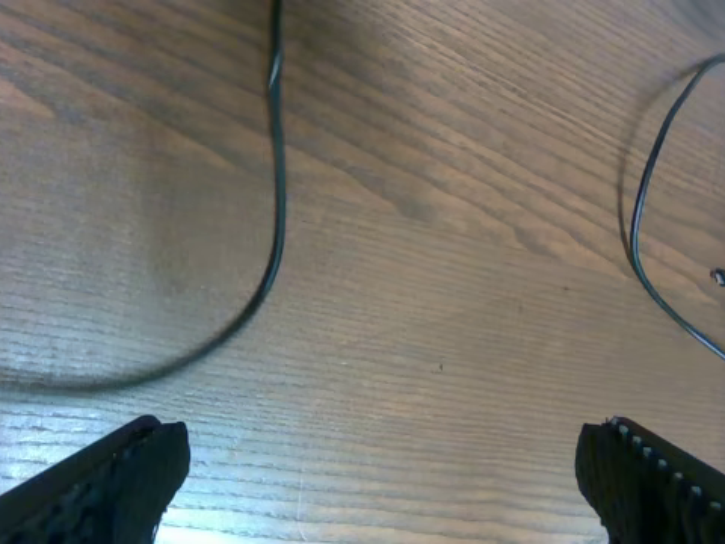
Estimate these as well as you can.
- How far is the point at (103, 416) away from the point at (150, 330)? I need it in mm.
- They're about 41 mm apart.
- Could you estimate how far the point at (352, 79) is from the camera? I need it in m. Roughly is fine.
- 0.25 m, roughly.
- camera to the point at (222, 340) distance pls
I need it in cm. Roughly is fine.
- Roughly 23 cm from the viewpoint.
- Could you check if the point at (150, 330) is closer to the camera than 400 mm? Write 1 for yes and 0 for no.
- 1
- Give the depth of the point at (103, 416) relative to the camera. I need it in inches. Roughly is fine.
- About 9 in.
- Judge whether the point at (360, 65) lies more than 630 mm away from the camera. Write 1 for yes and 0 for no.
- 0
